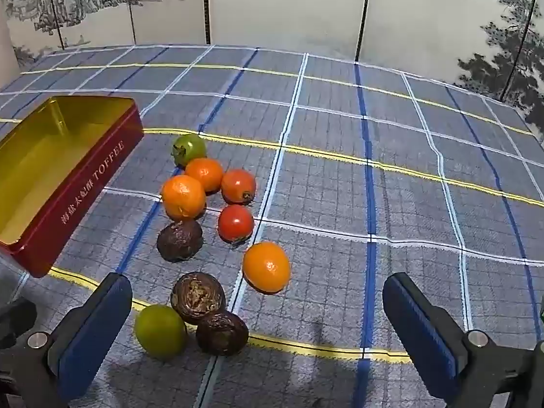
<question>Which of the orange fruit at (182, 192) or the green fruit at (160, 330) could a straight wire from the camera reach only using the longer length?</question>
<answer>the orange fruit</answer>
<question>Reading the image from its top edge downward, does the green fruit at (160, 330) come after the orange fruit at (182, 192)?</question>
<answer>yes</answer>
